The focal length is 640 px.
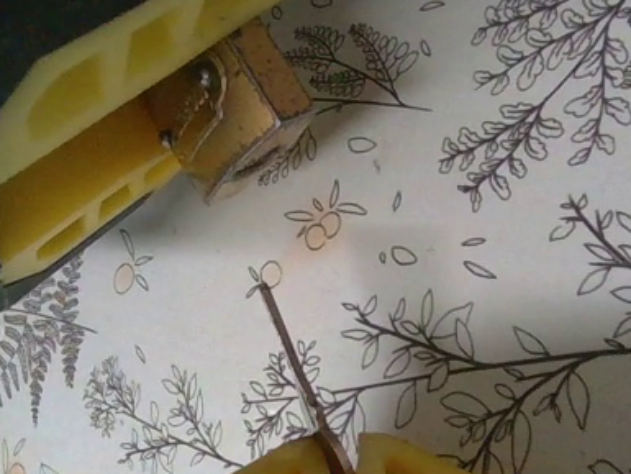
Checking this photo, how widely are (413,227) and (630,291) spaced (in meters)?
0.035

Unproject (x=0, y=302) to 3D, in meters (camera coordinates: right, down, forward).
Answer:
(-0.052, 0.011, 0.107)

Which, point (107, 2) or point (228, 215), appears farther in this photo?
point (228, 215)

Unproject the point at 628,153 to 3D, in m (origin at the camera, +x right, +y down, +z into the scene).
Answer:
(0.042, -0.011, 0.084)

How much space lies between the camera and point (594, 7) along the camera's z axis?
3.63 inches

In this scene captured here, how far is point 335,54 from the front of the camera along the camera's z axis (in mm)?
127

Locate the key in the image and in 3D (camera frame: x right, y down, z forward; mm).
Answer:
[295, 368], at (-3, 23, 112)

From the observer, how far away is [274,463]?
8.3 centimetres

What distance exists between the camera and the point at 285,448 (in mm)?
88

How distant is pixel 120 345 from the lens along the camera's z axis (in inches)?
6.11

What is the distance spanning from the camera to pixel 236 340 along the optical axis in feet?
0.420

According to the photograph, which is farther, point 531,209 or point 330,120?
point 330,120

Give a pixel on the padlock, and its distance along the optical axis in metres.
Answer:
(261, 118), 0.091 metres

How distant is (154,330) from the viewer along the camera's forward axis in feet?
0.483

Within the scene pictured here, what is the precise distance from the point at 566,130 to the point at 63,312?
0.141 meters

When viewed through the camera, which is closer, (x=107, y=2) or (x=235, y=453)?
(x=107, y=2)

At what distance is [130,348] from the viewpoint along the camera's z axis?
0.152 metres

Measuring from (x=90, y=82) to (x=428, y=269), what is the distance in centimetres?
5.7

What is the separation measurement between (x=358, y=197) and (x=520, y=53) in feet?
0.119
